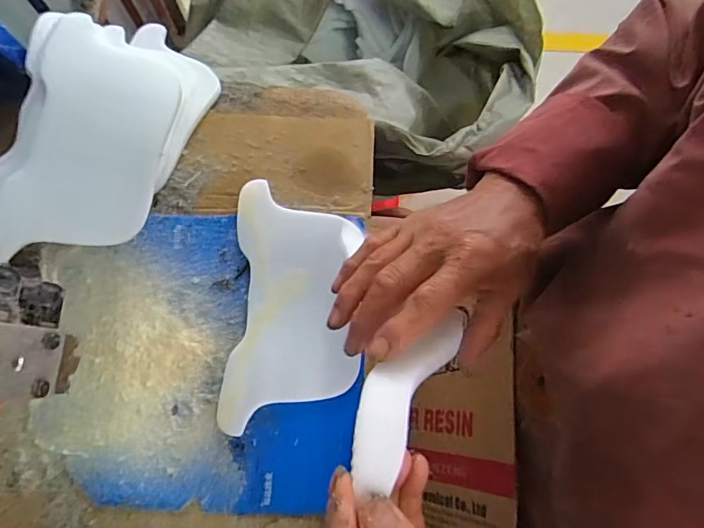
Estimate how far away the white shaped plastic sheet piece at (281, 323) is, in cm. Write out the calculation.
Edge pixels: (265, 180), (239, 436)
True size ≈ 26.8 cm
Apparent size = √((265 − 239)² + (436 − 180)²) = 257 px
Focal length ≈ 490 px
Depth = focal length × true size / apparent size = 490 × 26.8 / 257 = 51.1 cm
